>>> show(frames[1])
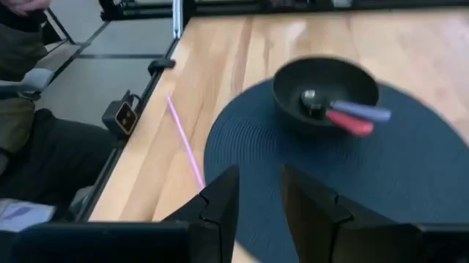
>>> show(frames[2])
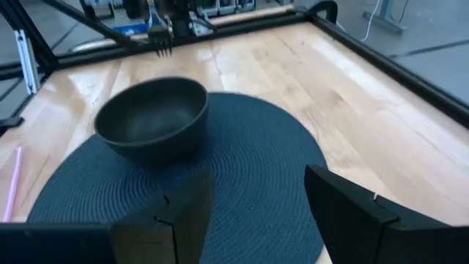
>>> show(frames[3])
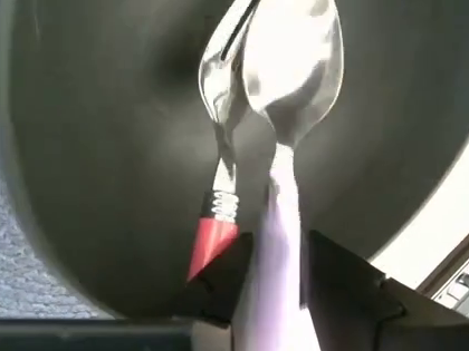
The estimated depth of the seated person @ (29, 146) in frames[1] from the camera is 25.1 inches.
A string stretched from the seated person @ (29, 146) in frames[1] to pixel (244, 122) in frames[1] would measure 24.5 inches.
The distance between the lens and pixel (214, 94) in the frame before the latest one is 17.7 inches.
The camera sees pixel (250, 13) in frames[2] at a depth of 30.2 inches.
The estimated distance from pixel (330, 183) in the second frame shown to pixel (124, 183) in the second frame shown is 11.8 inches.
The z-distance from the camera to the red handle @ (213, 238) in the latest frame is 3.7 inches.
